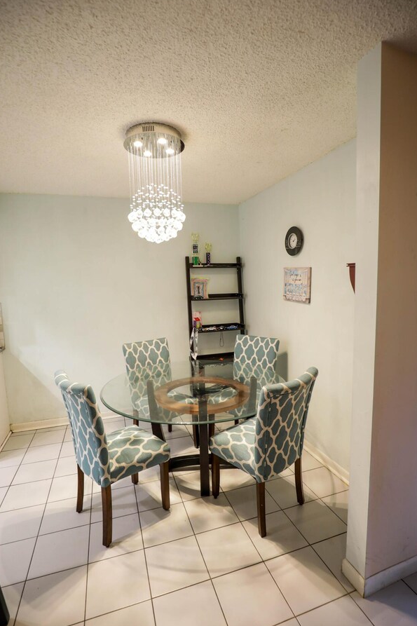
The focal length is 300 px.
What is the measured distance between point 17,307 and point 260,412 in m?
2.80

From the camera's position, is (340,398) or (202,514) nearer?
(202,514)

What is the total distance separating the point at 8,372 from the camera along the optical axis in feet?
10.5

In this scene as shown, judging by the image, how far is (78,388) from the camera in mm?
1608

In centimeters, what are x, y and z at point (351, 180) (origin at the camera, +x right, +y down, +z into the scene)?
(101, -93, 217)

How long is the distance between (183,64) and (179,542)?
2.48m

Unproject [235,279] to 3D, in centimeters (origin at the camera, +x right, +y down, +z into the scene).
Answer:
(33, -42, 385)

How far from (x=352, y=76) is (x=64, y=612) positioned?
9.46 feet

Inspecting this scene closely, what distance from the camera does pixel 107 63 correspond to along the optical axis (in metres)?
1.29

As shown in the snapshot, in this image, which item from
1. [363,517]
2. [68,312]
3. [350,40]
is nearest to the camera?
[350,40]

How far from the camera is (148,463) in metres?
1.94

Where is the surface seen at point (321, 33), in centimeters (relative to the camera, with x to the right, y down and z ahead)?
(43, -107, 119)

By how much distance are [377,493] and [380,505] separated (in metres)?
0.08

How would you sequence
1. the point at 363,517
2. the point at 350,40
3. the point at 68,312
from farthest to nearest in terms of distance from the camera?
the point at 68,312 > the point at 363,517 > the point at 350,40

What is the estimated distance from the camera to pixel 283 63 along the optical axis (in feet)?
4.38

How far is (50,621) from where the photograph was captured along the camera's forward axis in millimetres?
1386

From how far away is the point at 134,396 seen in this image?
7.45 ft

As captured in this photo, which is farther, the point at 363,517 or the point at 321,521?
the point at 321,521

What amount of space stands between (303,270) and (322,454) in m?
1.61

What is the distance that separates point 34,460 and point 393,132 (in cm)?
343

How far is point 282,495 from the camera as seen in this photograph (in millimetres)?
2176

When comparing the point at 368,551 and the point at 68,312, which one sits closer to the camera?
the point at 368,551

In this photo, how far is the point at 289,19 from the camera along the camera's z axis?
3.65 ft
